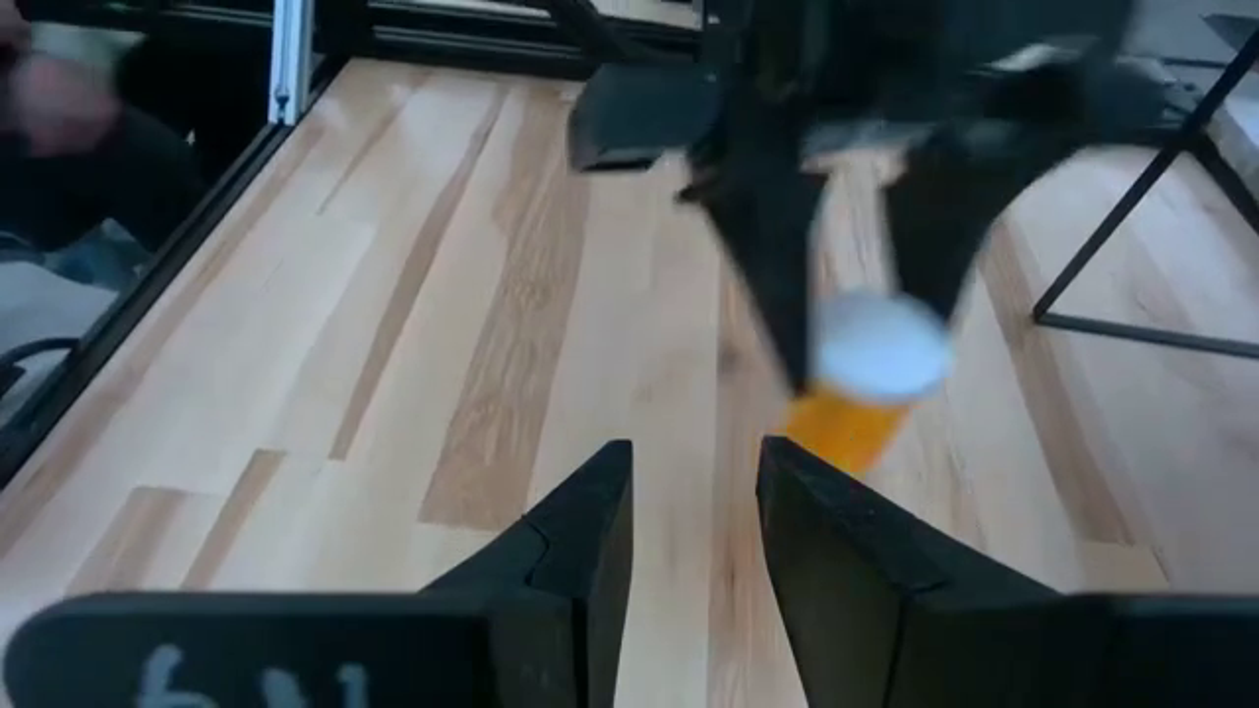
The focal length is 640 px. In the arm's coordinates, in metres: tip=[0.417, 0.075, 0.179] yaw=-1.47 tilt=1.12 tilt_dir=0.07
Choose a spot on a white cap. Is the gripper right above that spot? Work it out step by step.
White cap: at (886, 351)
Where the gripper would land: below the image
Gap right in the image ≈ 0.070 m
Gap up in the image ≈ 0.076 m
Image right, in the arm's axes = (cos(yaw), sin(yaw)) = (cos(-1.47), sin(-1.47)) = (0.101, -0.995)
Image up, in the arm's axes = (-sin(yaw), cos(yaw)) = (0.995, 0.101)
Move = gap right × image right + gap up × image up = 0.070 × (0.101, -0.995) + 0.076 × (0.995, 0.101) = (0.083, -0.062) m
Target = tip + move = (0.417, 0.075) + (0.083, -0.062) = (0.500, 0.013) m
Length of the move = √(0.083² + (-0.062)²) = 0.104 m
Lined up (within 0.02 m)? 0.104 ≥ 0.02, so no
